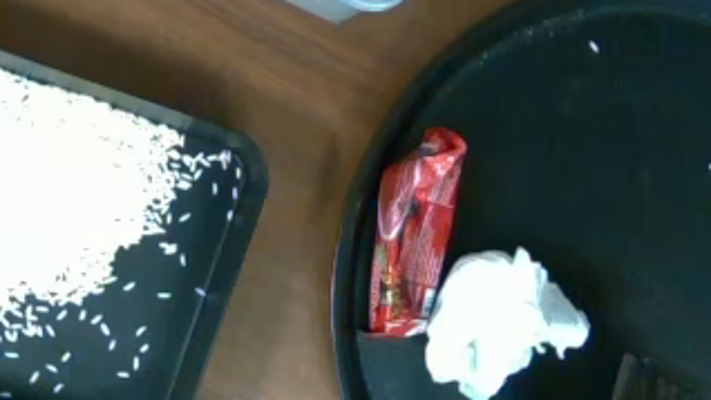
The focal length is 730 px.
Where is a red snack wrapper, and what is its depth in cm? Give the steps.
Location: (421, 179)
Endpoints: (392, 336), (430, 130)
Apparent size = √((430 - 392)² + (336 - 130)²) = 209 px
True size ≈ 11.2 cm
Depth = focal length × true size / apparent size = 730 × 11.2 / 209 = 39.1 cm
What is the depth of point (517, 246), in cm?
40.5
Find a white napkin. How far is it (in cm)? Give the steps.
Location: (504, 316)
Endpoints: (426, 357), (551, 284)
Apparent size = √((551 - 426)² + (357 - 284)²) = 145 px
True size ≈ 7.6 cm
Depth = focal length × true size / apparent size = 730 × 7.6 / 145 = 38.3 cm
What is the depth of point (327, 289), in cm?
39.9
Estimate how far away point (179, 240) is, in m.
0.390
